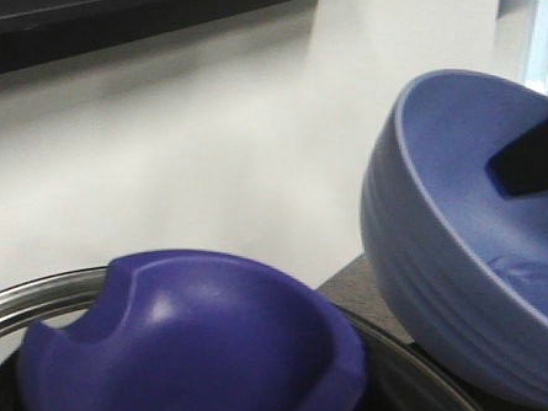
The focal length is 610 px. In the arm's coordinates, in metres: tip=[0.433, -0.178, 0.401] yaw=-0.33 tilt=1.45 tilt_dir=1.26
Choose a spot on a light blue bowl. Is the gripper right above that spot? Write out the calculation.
Light blue bowl: at (484, 271)
Going straight down, the gripper lands at: (197, 385)
Offset right in the picture: about 0.088 m
Offset up in the picture: about 0.071 m
Picture right, in the arm's axes = (cos(yaw), sin(yaw)) = (cos(-0.33), sin(-0.33)) = (0.946, -0.324)
Picture up, in the arm's axes = (-sin(yaw), cos(yaw)) = (0.324, 0.946)
Move = offset right * picture right + offset up * picture up = 0.088 * (0.946, -0.324) + 0.071 * (0.324, 0.946) = (0.106, 0.039) m
New position = tip + move = (0.433, -0.178) + (0.106, 0.039) = (0.539, -0.139) m
Length of the move = sqrt(0.106^2 + 0.039^2) = 0.113 m
Lined up (within 0.02 m)? 0.113 >= 0.02, so no
